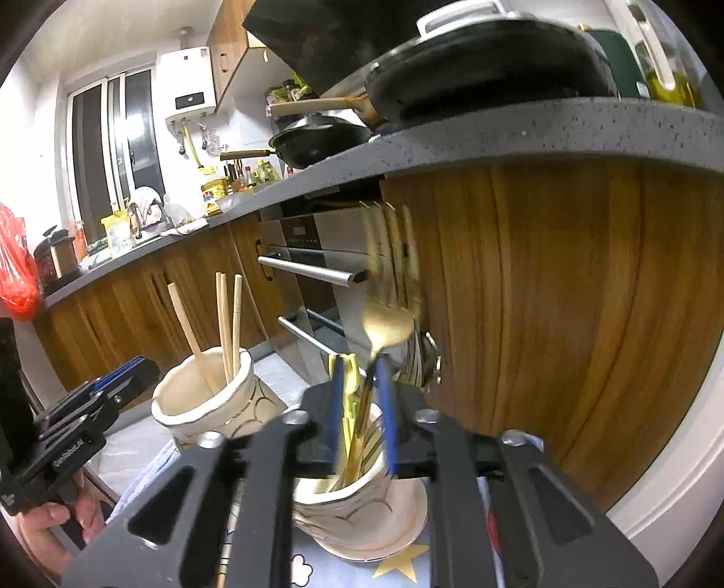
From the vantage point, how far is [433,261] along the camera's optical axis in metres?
0.343

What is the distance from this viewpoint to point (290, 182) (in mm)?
494

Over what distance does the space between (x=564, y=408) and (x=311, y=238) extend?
0.543 m

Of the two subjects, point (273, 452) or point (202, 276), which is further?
point (202, 276)

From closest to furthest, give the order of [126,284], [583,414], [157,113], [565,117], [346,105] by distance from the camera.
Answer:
[565,117] < [583,414] < [346,105] < [126,284] < [157,113]

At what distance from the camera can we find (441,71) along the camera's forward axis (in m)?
0.172

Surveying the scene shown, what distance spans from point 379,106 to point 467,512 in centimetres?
34.6

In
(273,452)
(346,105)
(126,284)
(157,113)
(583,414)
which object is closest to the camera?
(273,452)

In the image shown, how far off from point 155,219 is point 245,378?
1.679m

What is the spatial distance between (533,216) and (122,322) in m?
1.448

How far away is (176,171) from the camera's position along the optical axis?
53.63 inches

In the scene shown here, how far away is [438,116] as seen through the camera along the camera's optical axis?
0.732 feet

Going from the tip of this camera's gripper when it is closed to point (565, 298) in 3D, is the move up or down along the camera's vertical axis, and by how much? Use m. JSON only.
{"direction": "up", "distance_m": 0.035}

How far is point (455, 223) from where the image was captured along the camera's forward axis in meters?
0.291

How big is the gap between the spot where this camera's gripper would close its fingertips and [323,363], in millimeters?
758

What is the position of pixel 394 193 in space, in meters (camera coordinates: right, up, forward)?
(0.047, 0.135, 0.346)

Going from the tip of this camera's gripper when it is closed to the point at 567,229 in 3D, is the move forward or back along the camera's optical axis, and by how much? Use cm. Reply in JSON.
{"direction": "forward", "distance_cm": 6.2}

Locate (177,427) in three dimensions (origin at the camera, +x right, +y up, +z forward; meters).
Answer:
(-0.103, -0.074, 0.121)

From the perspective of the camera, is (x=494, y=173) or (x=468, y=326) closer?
(x=494, y=173)

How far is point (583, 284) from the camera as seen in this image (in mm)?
195

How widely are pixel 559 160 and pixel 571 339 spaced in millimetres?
173

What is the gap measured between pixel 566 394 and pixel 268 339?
1395 mm

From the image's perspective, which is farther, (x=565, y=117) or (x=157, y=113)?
(x=157, y=113)

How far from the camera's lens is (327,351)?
25.56 inches

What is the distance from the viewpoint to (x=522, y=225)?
228mm

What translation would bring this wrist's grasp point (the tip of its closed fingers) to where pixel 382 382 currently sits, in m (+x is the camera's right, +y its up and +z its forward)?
(0.008, 0.004, -0.027)

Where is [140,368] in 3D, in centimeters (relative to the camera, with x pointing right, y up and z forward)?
(-14.7, -4.8, 14.2)
